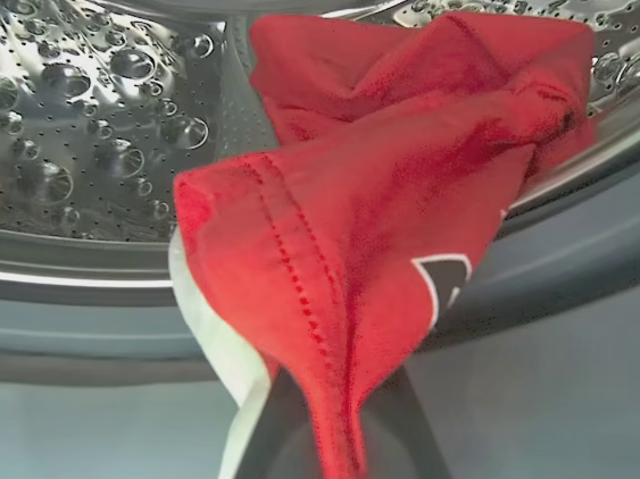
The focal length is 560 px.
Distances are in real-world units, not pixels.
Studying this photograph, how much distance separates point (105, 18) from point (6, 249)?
225 millimetres

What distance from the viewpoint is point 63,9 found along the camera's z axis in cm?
33.4

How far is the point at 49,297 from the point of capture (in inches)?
6.21

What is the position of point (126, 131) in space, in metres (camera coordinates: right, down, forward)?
(-0.106, -0.060, 0.307)

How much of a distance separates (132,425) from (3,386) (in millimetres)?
36

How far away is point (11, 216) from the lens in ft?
0.868

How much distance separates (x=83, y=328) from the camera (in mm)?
154

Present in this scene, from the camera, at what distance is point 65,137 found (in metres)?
0.295

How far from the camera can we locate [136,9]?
1.161 feet

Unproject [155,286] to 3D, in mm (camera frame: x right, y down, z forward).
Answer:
(-48, 14, 162)

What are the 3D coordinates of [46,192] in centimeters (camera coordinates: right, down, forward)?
(-13.6, -2.3, 27.7)

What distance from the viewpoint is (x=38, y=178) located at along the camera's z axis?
27.9cm

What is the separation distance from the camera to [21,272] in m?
0.161

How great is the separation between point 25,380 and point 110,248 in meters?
0.049

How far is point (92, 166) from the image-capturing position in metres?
0.292
